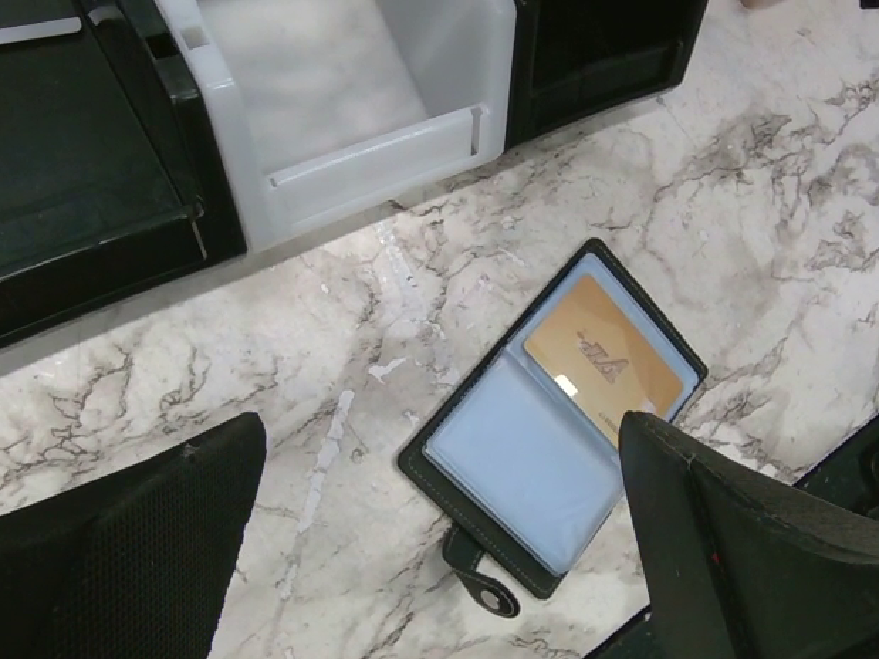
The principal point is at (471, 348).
Could you estimate how far the gold card is from the gripper's fingertips in each direction? Please give signed x, y, z in inches, where the axes are x right, y down, z forward.
Answer: (2.6, -0.8, 6.5)
